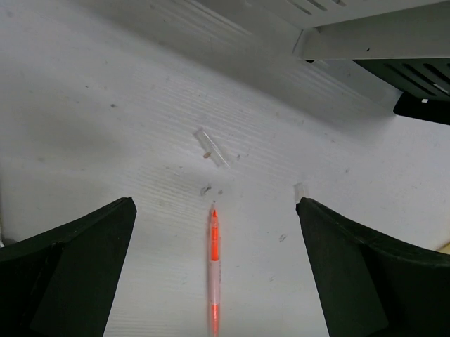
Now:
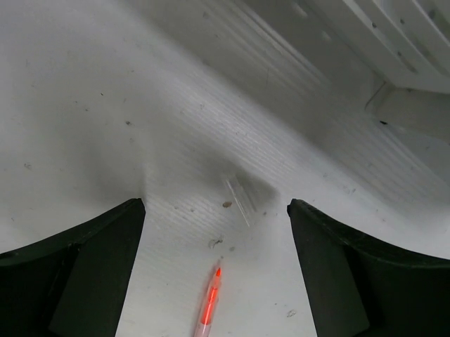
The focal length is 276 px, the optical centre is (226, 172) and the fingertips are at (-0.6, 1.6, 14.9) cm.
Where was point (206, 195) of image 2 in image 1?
[188, 151]
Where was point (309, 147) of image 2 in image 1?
[259, 95]
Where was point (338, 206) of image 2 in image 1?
[295, 138]
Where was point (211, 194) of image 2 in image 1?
[192, 149]
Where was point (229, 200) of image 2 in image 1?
[208, 151]
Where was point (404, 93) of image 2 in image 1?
[318, 34]
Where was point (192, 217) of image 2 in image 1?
[181, 173]
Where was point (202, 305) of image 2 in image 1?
[208, 244]
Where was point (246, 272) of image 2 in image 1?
[237, 209]
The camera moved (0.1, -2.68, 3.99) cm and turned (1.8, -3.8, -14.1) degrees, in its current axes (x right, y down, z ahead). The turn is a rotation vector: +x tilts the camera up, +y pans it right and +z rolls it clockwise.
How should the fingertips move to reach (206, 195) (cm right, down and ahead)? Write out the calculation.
Match in image 1: (188, 151)
Lens distortion: small
Without the rotation = (188, 151) rotated by (-1.8, 3.8, 14.1) degrees = (212, 153)
Shift in y = 153 − 195 = -42 px
Pixels from centre = 153 − 172 = -19 px
Depth = (focal length × move down − pixels from centre × move ahead) ÷ shift = (276 × (-2.68) − (-19) × 3.99) ÷ (-42) = (-739.68 − (-75.81)) ÷ (-42) = -663.87 ÷ (-42) = 15.8 cm
Right of the camera = (x − centre x) × depth ÷ focal length = (206 − 226) × 15.8 ÷ 276 = -1.1 cm
Down from the camera = (y − centre y) × depth ÷ focal length = (195 − 172) × 15.8 ÷ 276 = 1.3 cm
Offset = (right, down, depth) − fingertips = (-1.1, 1.3, 15.8) − (-0.6, 1.6, 14.9) = (-0.5, -0.3, 0.9) cm
Between the fingers? maybe
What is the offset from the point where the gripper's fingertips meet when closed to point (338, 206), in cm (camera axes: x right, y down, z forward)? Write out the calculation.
Match in image 1: (295, 138)
Lens distortion: small
Without the rotation = (295, 138) rotated by (-1.8, 3.8, 14.1) degrees = (320, 166)
Shift in y = 166 − 206 = -40 px
Pixels from centre = 166 − 172 = -6 px
Depth = (focal length × move down − pixels from centre × move ahead) ÷ shift = (276 × (-2.68) − (-6) × 3.99) ÷ (-40) = (-739.68 − (-23.94)) ÷ (-40) = -715.74 ÷ (-40) = 17.9 cm
Right of the camera = (x − centre x) × depth ÷ focal length = (338 − 226) × 17.9 ÷ 276 = 7.3 cm
Down from the camera = (y − centre y) × depth ÷ focal length = (206 − 172) × 17.9 ÷ 276 = 2.2 cm
Offset = (right, down, depth) − fingertips = (7.3, 2.2, 17.9) − (-0.6, 1.6, 14.9) = (7.9, 0.6, 3.0) cm
Between the fingers? no
